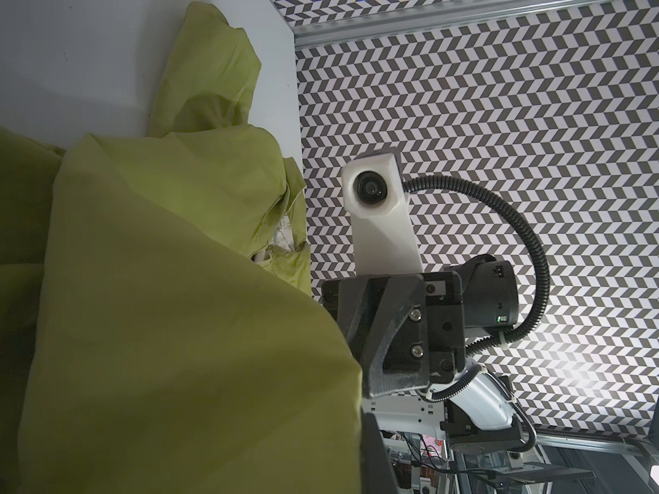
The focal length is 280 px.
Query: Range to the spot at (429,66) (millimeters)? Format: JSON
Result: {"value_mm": 624}
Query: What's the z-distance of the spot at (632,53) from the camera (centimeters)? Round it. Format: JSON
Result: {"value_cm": 51}
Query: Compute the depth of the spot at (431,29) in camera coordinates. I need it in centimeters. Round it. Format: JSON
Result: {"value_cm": 61}
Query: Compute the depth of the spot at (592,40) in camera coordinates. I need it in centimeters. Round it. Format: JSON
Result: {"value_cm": 53}
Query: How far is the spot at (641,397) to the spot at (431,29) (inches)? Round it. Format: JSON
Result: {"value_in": 37}
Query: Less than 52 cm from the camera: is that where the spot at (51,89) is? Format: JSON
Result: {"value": true}
